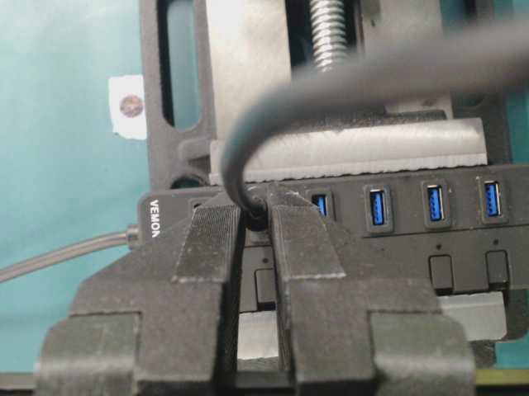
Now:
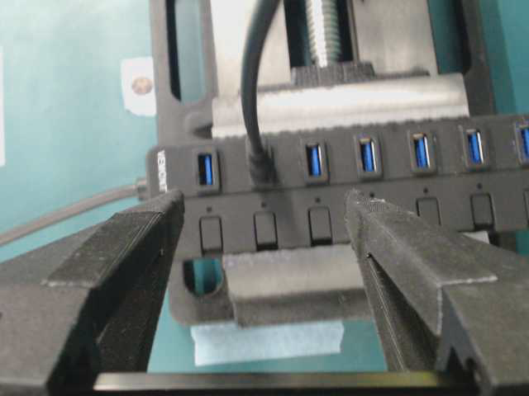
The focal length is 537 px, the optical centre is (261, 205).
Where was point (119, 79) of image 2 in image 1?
[107, 99]
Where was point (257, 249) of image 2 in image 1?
[257, 309]
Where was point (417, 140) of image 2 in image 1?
[431, 191]
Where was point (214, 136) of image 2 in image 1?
[212, 181]
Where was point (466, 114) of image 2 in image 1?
[484, 162]
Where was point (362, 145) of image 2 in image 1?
[372, 195]
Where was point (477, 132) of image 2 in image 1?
[495, 183]
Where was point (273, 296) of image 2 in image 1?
[274, 358]
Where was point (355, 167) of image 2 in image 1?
[364, 220]
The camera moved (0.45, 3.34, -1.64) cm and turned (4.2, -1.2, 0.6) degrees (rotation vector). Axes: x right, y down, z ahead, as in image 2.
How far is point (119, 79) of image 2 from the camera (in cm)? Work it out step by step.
Match in image 1: (107, 99)
Lens distortion: small
With the camera's turn undone = (107, 99) rotated by (-4.2, 1.2, -0.6) degrees = (120, 141)
Disparity in y = 141 − 79 = 62 px
Pixels from centre = 141 − 205 = -64 px
Depth = (focal length × move down − pixels from centre × move ahead) / disparity = (537 × 3.34 − (-64) × (-1.64)) / 62 = (1793.58 − 104.96) / 62 = 1688.62 / 62 = 27.2 cm
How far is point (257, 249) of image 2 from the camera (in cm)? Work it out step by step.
Match in image 1: (257, 309)
Lens distortion: small
With the camera's turn undone = (257, 309) rotated by (-4.2, 1.2, -0.6) degrees = (270, 350)
Disparity in y = 350 − 249 = 101 px
Pixels from centre = 350 − 205 = 145 px
Depth = (focal length × move down − pixels from centre × move ahead) / disparity = (537 × 3.34 − 145 × (-1.64)) / 101 = (1793.58 − (-237.8)) / 101 = 2031.38 / 101 = 20.1 cm
